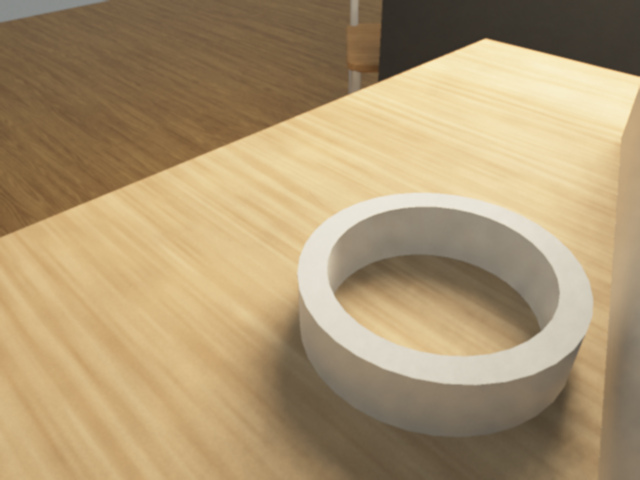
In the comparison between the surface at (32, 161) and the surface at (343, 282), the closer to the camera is the surface at (343, 282).
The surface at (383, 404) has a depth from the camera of 161 mm.
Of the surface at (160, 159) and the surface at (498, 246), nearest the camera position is the surface at (498, 246).
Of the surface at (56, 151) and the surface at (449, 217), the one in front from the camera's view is the surface at (449, 217).
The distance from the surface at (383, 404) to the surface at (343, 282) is 64 mm.
